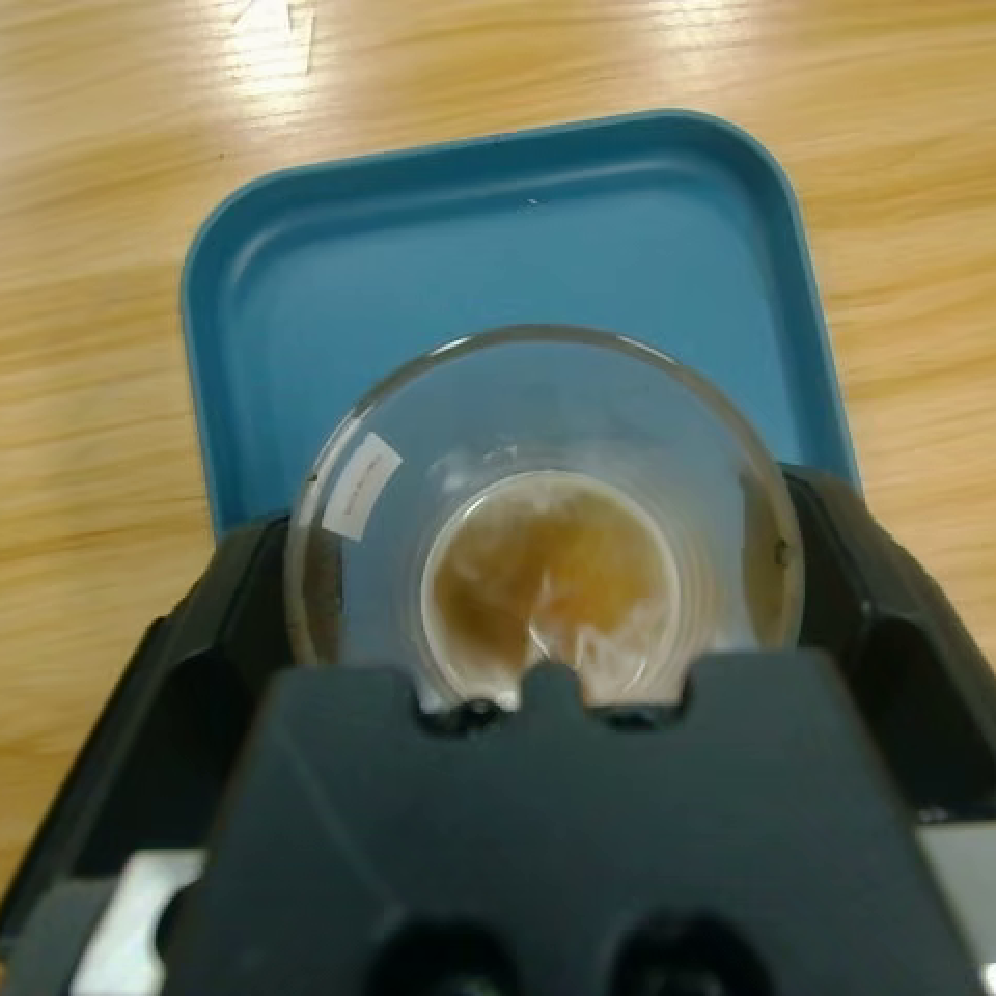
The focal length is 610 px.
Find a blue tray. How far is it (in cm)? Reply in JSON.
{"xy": [644, 227], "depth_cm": 18.3}
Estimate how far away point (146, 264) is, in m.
0.185
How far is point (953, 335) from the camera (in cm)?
18.4
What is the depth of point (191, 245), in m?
0.175
